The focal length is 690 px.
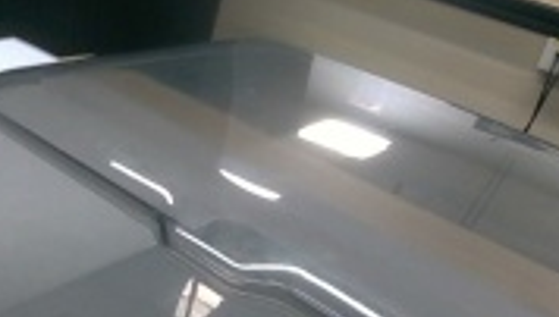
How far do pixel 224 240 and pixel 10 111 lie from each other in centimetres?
8.9

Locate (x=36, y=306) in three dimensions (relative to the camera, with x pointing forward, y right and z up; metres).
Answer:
(0.220, -0.081, -0.049)

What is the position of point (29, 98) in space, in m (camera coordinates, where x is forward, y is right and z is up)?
(0.220, -0.082, 0.019)

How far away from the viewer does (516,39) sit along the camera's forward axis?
139.0 cm

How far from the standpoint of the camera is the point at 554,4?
1076 mm

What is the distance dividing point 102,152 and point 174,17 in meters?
1.258

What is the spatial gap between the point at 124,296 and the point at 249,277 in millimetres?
50

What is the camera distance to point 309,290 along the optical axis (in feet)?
0.512

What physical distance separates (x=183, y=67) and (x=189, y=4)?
45.04 inches

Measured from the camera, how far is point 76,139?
201mm

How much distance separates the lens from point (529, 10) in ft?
3.397

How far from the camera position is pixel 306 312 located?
0.502 feet

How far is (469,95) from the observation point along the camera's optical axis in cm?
146.8

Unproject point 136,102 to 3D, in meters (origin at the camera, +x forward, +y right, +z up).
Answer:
(0.238, -0.050, 0.020)

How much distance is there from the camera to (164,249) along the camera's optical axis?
0.568ft

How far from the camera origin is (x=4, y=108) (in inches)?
8.30
